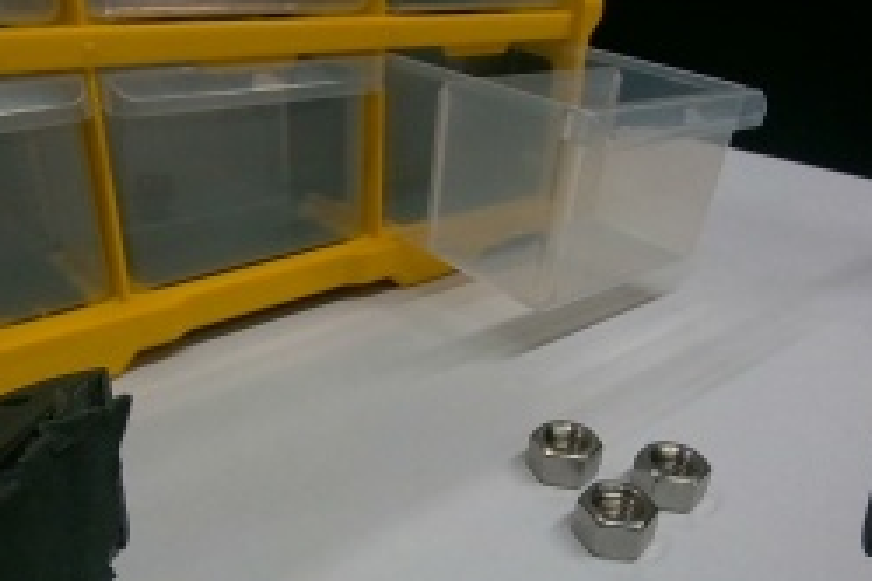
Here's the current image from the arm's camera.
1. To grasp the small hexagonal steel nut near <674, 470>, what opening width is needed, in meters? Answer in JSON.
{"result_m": 0.023}
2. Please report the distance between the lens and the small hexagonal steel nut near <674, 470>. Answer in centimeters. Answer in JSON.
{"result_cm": 24.3}
